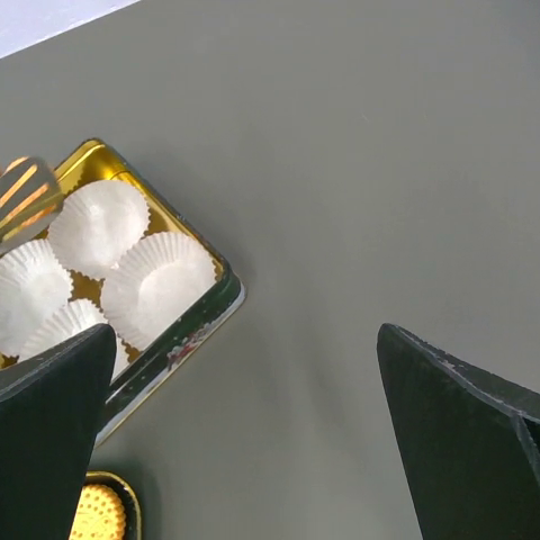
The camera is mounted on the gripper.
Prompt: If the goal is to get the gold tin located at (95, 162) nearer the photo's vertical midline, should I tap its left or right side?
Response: left

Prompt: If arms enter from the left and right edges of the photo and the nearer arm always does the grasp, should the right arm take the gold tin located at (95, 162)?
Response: no

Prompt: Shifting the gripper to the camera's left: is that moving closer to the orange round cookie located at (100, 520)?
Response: yes

